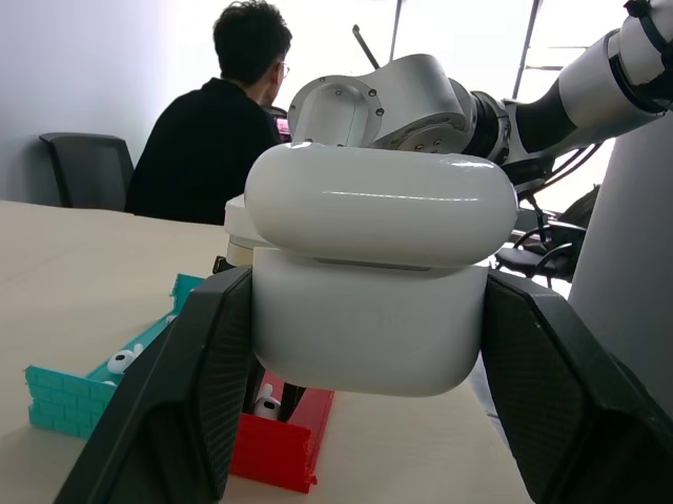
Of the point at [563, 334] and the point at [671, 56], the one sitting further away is the point at [671, 56].
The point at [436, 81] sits 0.24m from the camera.
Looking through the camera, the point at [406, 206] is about 0.08m away.
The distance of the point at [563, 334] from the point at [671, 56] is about 0.29m.
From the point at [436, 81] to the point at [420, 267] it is 0.19m.
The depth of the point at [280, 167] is 0.08m.
